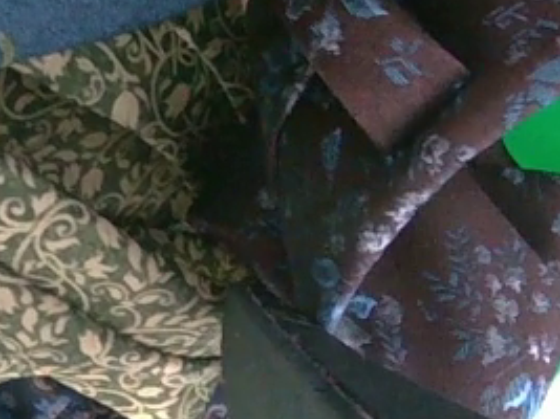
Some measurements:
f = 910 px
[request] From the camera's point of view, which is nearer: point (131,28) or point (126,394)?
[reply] Point (131,28)
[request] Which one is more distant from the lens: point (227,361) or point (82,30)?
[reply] Point (227,361)
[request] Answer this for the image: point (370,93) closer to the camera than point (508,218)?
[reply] Yes
